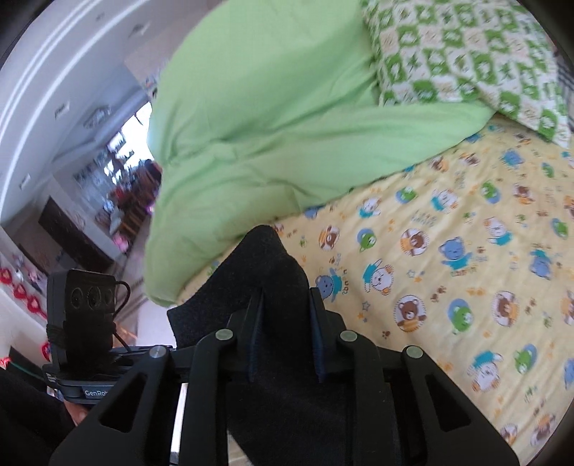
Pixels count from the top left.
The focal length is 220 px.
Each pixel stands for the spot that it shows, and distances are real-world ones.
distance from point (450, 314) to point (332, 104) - 38 cm.
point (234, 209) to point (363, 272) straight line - 18 cm.
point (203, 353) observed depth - 6 cm.
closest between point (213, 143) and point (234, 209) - Point (234, 209).
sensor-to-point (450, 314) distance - 14 cm.
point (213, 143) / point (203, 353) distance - 41 cm.
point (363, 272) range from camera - 21 cm.
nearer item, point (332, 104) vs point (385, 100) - Point (385, 100).
